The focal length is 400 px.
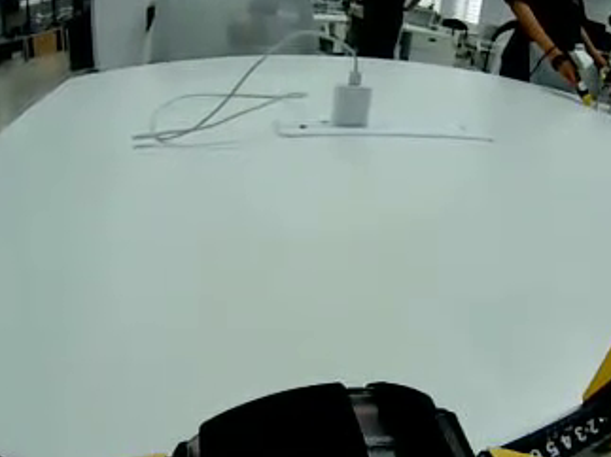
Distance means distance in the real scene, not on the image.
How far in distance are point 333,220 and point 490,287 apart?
0.126 metres

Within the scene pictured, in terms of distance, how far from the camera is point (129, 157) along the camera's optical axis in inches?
15.68

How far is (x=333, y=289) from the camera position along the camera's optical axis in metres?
0.237

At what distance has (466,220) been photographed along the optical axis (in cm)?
31.8

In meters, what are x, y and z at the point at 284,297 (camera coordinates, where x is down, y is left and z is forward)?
(0.040, 0.012, 0.230)

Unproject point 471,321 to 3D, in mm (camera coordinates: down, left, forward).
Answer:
(54, -98, 218)

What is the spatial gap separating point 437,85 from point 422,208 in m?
0.577

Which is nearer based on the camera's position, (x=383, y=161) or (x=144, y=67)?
(x=383, y=161)

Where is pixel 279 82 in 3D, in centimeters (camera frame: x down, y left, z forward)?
(-26.7, 5.1, 69.3)

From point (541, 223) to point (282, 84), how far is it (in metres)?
0.512

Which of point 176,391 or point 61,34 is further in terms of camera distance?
point 61,34

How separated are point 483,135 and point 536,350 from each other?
407 mm

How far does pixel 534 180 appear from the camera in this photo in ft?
1.341

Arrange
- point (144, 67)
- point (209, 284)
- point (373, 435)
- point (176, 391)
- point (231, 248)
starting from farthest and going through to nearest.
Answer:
point (144, 67) > point (231, 248) > point (209, 284) > point (176, 391) > point (373, 435)

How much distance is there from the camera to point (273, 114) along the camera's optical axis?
20.67 inches

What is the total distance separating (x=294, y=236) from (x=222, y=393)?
13.4 centimetres

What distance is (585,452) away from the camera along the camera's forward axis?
131 millimetres

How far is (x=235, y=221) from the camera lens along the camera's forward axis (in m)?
0.296

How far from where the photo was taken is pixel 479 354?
19.7cm

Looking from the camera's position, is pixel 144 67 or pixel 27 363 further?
pixel 144 67

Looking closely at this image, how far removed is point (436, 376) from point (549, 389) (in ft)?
0.221

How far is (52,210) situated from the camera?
0.307 m

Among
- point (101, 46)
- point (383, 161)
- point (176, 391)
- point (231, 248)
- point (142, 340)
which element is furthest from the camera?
point (101, 46)
